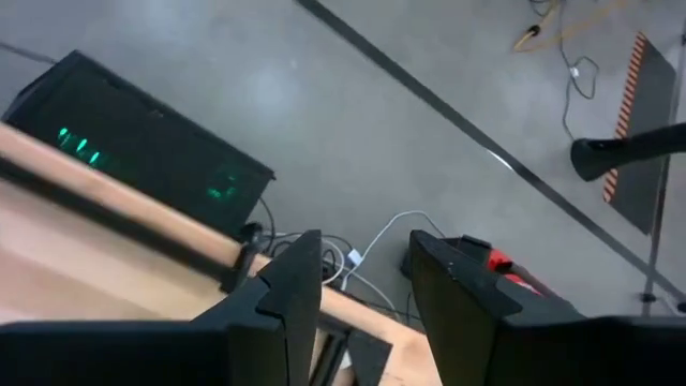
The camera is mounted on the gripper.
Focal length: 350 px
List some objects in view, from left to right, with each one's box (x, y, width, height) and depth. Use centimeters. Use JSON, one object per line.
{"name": "black cable", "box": [0, 41, 58, 24], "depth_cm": 103.7}
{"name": "black metal bracket", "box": [220, 222, 43, 72], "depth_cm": 36.4}
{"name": "black metal bracket", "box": [310, 313, 82, 73], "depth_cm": 41.5}
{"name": "yellow cable", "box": [513, 0, 115, 53], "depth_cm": 223.4}
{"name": "black cable", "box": [528, 0, 72, 142], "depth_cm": 217.0}
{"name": "black cylindrical pole", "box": [570, 123, 116, 58], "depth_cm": 203.1}
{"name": "black mat", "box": [603, 33, 73, 202], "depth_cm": 226.1}

